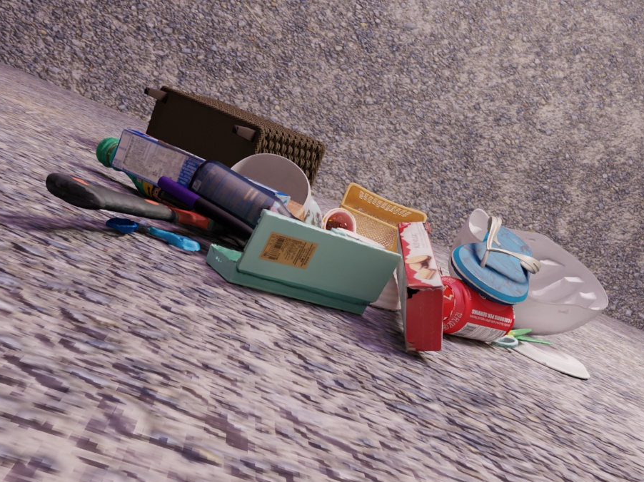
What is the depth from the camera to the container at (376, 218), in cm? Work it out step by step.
Edges: (346, 188), (425, 221)
True span parallel to the image plane ≈ 18.5 cm
Span in the image = √((425 − 346)² + (221 − 188)²) = 86 px
Focal length ≈ 660 px
Depth = focal length × true span ÷ span in the image = 660 × 18.5 ÷ 86 = 142.0 cm
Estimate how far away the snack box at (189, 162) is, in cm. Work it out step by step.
Edges: (123, 131), (289, 200)
True span parallel to the image plane ≈ 22.8 cm
Span in the image = √((289 − 123)² + (200 − 131)²) = 180 px
Depth = focal length × true span ÷ span in the image = 660 × 22.8 ÷ 180 = 83.6 cm
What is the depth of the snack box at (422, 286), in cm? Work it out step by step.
Edges: (412, 221), (428, 351)
True span parallel to the image plane ≈ 15.7 cm
Span in the image = √((428 − 412)² + (351 − 221)²) = 131 px
Depth = focal length × true span ÷ span in the image = 660 × 15.7 ÷ 131 = 79.1 cm
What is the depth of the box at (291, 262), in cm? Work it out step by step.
Edges: (210, 244), (377, 299)
True span parallel to the image plane ≈ 18.9 cm
Span in the image = √((377 − 210)² + (299 − 244)²) = 176 px
Depth = focal length × true span ÷ span in the image = 660 × 18.9 ÷ 176 = 70.9 cm
